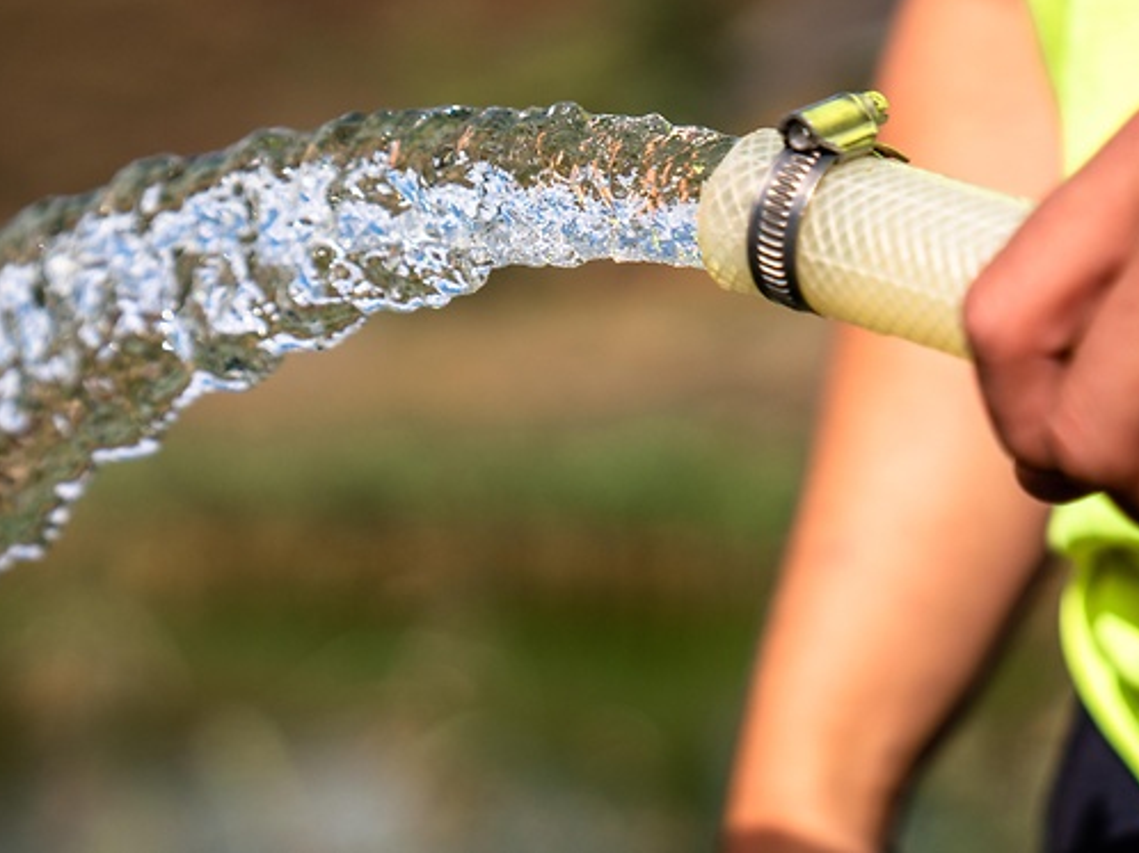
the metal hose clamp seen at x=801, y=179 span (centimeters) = 4.2
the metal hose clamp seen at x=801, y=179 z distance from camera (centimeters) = 54.2
